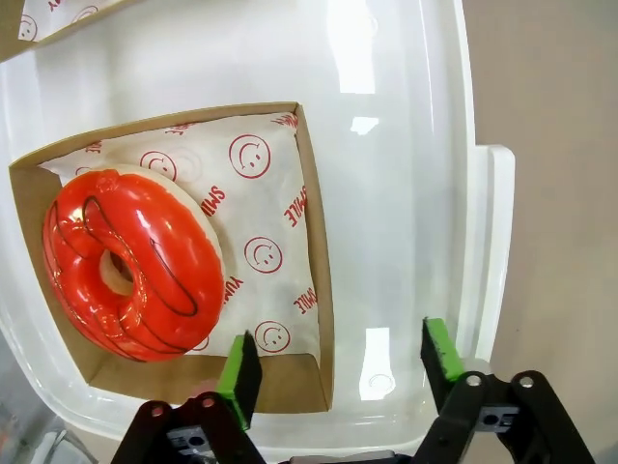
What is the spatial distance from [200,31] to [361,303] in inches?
5.45

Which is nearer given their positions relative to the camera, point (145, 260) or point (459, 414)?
point (459, 414)

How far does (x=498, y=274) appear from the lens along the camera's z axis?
127 millimetres

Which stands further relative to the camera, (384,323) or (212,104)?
(384,323)

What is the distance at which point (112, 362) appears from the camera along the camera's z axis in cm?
17.2

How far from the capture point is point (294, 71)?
0.126 meters

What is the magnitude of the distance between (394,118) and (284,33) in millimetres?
55

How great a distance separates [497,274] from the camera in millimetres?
127

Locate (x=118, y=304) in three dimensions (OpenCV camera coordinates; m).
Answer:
(-0.083, 0.030, 0.136)

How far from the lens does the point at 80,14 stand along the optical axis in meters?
0.117

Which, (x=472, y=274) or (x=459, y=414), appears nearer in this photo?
(x=459, y=414)

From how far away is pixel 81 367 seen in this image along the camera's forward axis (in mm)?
160

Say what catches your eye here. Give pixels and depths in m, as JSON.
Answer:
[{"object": "paper", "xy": [261, 193], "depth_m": 0.144}, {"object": "box", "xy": [313, 221], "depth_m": 0.143}, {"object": "red donut", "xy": [129, 261], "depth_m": 0.125}, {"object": "tray", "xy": [416, 193], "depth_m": 0.138}]

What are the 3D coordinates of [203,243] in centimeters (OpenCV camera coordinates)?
(-4.0, 0.3, 12.9)

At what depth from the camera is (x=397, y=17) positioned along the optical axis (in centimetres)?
11.4

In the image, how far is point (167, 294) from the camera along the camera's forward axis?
12.7 centimetres

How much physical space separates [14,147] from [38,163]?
48mm

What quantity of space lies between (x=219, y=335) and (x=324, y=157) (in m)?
0.104
